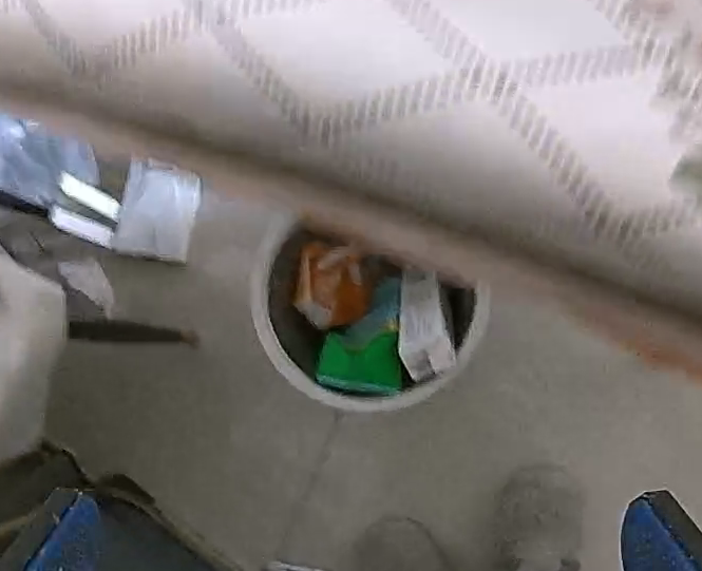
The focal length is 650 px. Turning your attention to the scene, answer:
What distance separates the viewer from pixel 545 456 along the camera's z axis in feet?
2.884

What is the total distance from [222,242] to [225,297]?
88 millimetres

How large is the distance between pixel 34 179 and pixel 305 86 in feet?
2.972

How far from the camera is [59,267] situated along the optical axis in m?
1.068

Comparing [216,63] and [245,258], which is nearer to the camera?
[216,63]

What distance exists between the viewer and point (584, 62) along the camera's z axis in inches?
7.78

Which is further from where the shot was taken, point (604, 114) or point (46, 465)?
point (46, 465)

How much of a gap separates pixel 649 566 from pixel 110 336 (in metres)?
0.743

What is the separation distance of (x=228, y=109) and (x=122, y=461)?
3.035 feet

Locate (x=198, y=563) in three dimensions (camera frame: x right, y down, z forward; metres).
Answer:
(-0.239, 0.430, 0.928)

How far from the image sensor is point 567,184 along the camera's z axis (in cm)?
19.6

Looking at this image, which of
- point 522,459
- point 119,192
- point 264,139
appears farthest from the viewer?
point 119,192

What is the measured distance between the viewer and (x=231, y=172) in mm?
264

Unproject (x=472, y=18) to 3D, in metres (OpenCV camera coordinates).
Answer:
(0.041, -0.092, 0.207)

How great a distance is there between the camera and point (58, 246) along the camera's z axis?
42.40 inches

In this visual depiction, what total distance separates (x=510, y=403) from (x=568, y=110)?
2.479ft

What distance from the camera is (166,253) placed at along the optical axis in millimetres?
1015

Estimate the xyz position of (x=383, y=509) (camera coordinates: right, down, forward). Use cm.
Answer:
(4.8, 32.8, 91.5)

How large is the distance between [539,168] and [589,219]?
0.074ft

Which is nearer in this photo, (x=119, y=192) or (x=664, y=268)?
(x=664, y=268)

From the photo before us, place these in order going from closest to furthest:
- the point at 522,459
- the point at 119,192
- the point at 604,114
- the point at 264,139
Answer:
the point at 604,114 < the point at 264,139 < the point at 522,459 < the point at 119,192

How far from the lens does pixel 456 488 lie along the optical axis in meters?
0.898

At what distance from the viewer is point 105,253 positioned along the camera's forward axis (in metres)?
1.060
